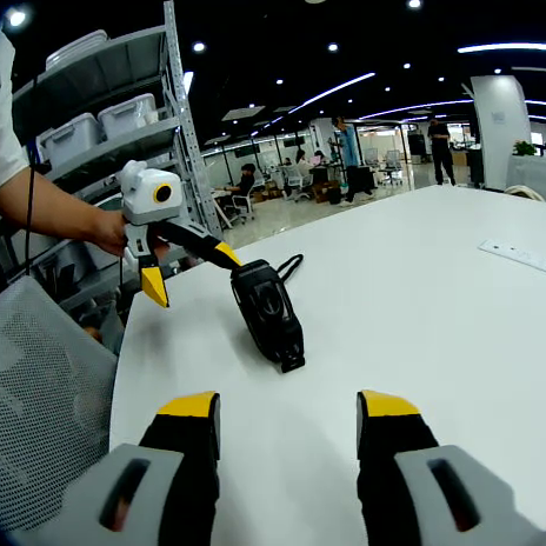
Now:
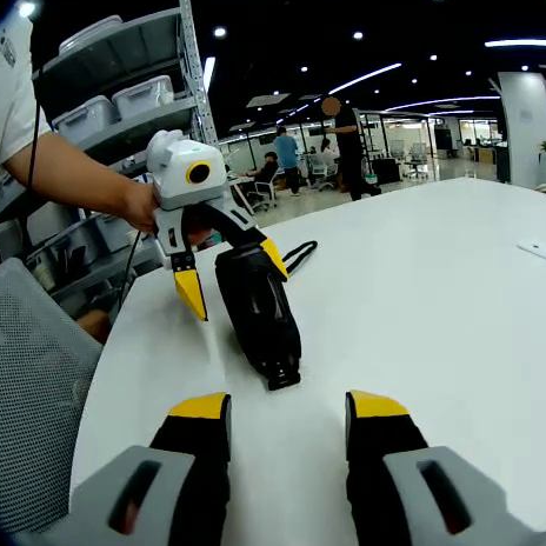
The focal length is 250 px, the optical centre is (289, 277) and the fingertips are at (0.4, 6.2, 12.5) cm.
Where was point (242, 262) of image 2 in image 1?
[254, 276]
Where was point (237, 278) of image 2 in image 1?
[252, 288]
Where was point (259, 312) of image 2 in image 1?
[273, 312]
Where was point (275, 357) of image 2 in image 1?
[287, 350]
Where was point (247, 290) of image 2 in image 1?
[262, 296]
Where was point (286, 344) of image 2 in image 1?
[294, 339]
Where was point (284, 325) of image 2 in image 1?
[288, 322]
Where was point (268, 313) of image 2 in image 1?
[278, 314]
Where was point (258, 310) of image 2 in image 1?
[273, 310]
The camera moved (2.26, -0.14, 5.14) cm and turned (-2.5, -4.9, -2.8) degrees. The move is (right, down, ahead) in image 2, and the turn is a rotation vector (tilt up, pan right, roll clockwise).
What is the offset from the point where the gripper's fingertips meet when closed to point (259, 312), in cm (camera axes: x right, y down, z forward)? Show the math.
In image 1: (273, 312)
Lens distortion: small
With the camera's turn undone = (273, 312) rotated by (2.5, 4.9, 2.8) degrees = (293, 301)
Parallax in x = 293 - 259 = 34 px
Pixels from centre = 293 - 289 = 4 px
Depth = (focal length × move right - pixels from centre × move ahead) / parallax = (250 × 2.26 - 4 × 5.14) / 34 = (565 - 20.56) / 34 = 544.44 / 34 = 16.0 cm
Right of the camera = (x - centre x) × depth / focal length = (259 - 289) × 16.0 / 250 = -1.9 cm
Down from the camera = (y - centre y) × depth / focal length = (312 - 277) × 16.0 / 250 = 2.2 cm
Offset = (right, down, depth) - fingertips = (-1.9, 2.2, 16.0) - (0.4, 6.2, 12.5) = (-2.3, -4.0, 3.5) cm
If I closed now, would that point be between the fingertips? no
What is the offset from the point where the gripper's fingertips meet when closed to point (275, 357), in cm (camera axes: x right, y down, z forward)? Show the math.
In image 1: (287, 350)
Lens distortion: small
With the camera's turn undone = (287, 350) rotated by (2.5, 4.9, 2.8) degrees = (305, 339)
Parallax in x = 305 - 275 = 30 px
Pixels from centre = 305 - 289 = 16 px
Depth = (focal length × move right - pixels from centre × move ahead) / parallax = (250 × 2.26 - 16 × 5.14) / 30 = (565 - 82.24) / 30 = 482.76 / 30 = 16.1 cm
Right of the camera = (x - centre x) × depth / focal length = (275 - 289) × 16.1 / 250 = -0.9 cm
Down from the camera = (y - centre y) × depth / focal length = (357 - 277) × 16.1 / 250 = 5.2 cm
Offset = (right, down, depth) - fingertips = (-0.9, 5.2, 16.1) - (0.4, 6.2, 12.5) = (-1.3, -1.0, 3.6) cm
If I closed now, would that point be between the fingertips? no
